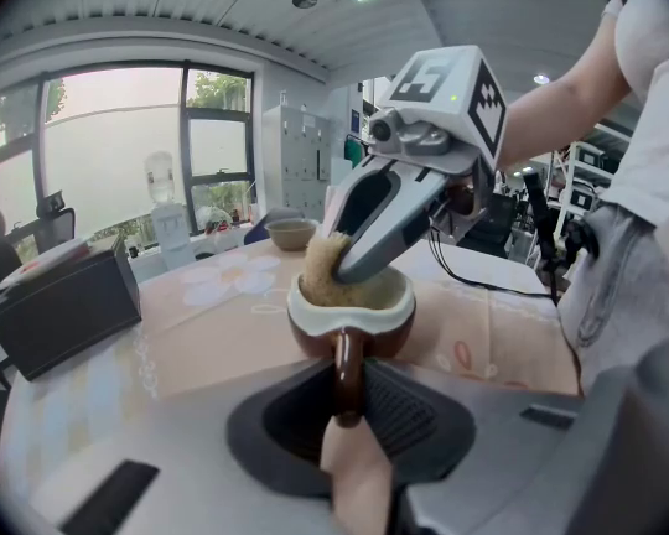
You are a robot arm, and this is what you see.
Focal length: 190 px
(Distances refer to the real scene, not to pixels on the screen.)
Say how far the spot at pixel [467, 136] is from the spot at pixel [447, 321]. Around 18.0cm, point to point.
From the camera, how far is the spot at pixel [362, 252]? About 12.4cm from the camera.
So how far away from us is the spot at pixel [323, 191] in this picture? I'd say 249.3cm.
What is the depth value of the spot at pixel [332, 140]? Depth: 238.0cm.
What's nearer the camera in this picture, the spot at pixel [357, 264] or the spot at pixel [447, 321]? The spot at pixel [357, 264] is closer to the camera.
